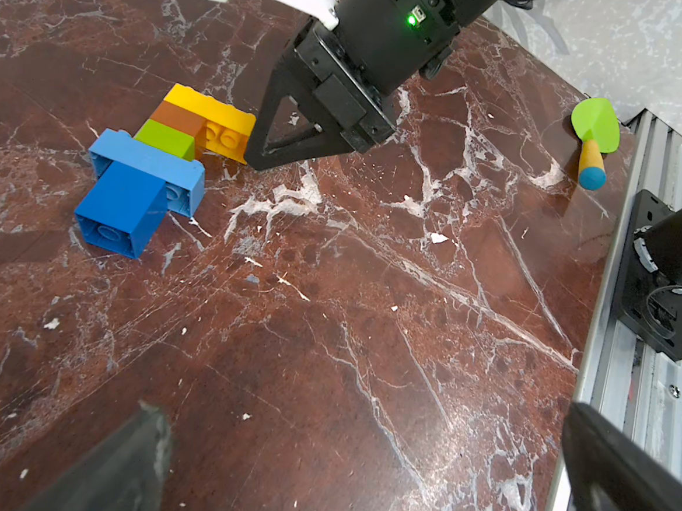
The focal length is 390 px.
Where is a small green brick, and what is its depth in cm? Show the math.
Location: (163, 137)
Edge pixels: (141, 128), (194, 150)
Size in the image = sqrt((194 - 141)^2 + (150 - 128)^2) = 57 px
Real size: about 3.6 cm
Distance from the camera = focal length * real size / size in the image = 390 * 3.6 / 57 = 24.6 cm
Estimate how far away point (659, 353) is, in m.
0.353
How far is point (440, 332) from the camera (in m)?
0.291
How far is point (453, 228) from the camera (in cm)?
35.0
